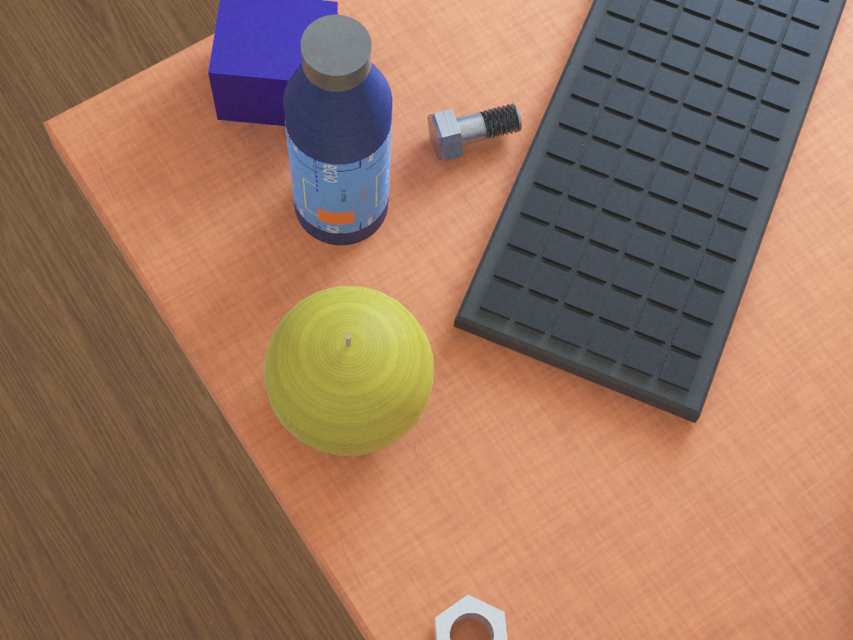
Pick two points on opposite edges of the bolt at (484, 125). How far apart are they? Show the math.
Actual span ≈ 4.9 cm
Endpoints: (430, 139), (520, 116)
Span in the image = √((520 − 430)² + (139 − 116)²) = 93 px
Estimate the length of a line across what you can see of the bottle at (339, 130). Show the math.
Actual span ≈ 4.8 cm
Endpoints: (286, 130), (391, 130)
Span in the image = 391 − 286 = 105 px
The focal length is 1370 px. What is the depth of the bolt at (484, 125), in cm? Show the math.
Distance from the camera = focal length × actual span / span in the image = 1370 × 4.9 / 93 = 72.2 cm
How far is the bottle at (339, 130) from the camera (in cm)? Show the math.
Distance from the camera = focal length × actual span / span in the image = 1370 × 4.8 / 105 = 62.6 cm
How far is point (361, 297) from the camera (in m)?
0.628
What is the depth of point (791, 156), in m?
0.725
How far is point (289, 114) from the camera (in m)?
0.612
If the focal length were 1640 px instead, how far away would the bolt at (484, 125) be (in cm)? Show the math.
Distance from the camera = focal length × actual span / span in the image = 1640 × 4.9 / 93 = 86.4 cm
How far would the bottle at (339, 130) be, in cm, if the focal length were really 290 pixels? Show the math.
Distance from the camera = focal length × actual span / span in the image = 290 × 4.8 / 105 = 13.3 cm
